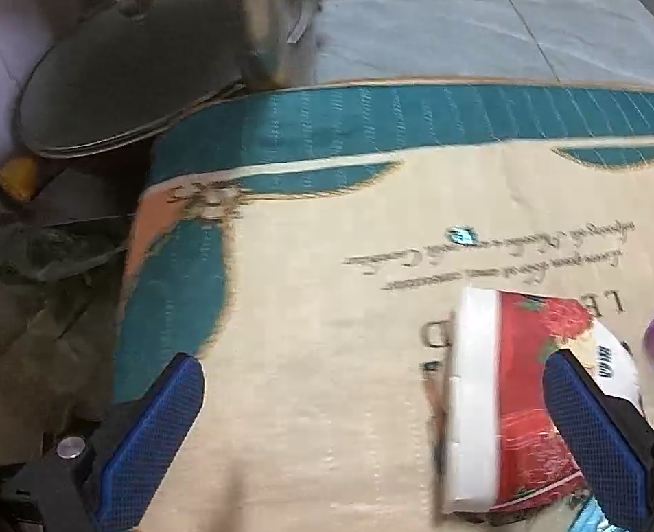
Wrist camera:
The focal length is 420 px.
Input: how far away is point 320,460 from the camera in this shot
Measure in centimetres.
Output: 16.8
Input: Identify whichever of point 377,169 and point 100,36 lies farther from the camera.
Output: point 100,36
Input: i need the depth for point 77,21
Measure in centimetres.
Output: 49.8
Input: Let me know the depth of point 82,417. Measure in centimetres.
Output: 36.7
